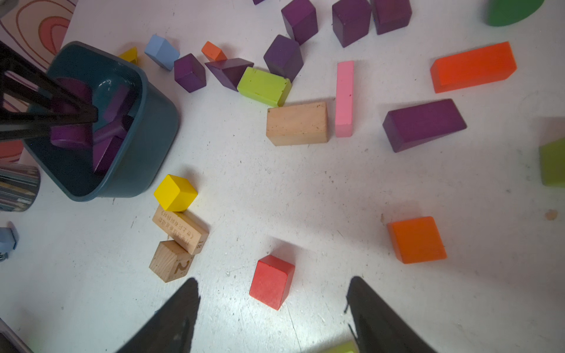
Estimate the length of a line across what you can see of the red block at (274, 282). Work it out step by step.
Actual size ~ 3.4 cm
Endpoints: (253, 276), (289, 287)
Size in the image = sqrt((289 - 253)**2 + (287 - 276)**2) = 38 px
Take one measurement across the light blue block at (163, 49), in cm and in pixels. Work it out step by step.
Actual size ~ 3.4 cm
Endpoints: (155, 62), (169, 42)
Size in the image = sqrt((169 - 155)**2 + (62 - 42)**2) = 24 px
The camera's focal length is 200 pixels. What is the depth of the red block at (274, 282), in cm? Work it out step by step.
Depth = focal length * actual size / size in the image = 200 * 3.4 / 38 = 17.9 cm
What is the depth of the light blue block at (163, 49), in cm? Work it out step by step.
Depth = focal length * actual size / size in the image = 200 * 3.4 / 24 = 28.3 cm
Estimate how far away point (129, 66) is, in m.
0.242
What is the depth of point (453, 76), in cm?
17.4
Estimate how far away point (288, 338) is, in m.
0.190
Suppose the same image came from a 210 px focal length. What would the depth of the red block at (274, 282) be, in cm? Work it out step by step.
Depth = focal length * actual size / size in the image = 210 * 3.4 / 38 = 18.8 cm
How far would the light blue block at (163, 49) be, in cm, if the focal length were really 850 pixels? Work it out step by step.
Depth = focal length * actual size / size in the image = 850 * 3.4 / 24 = 120.4 cm
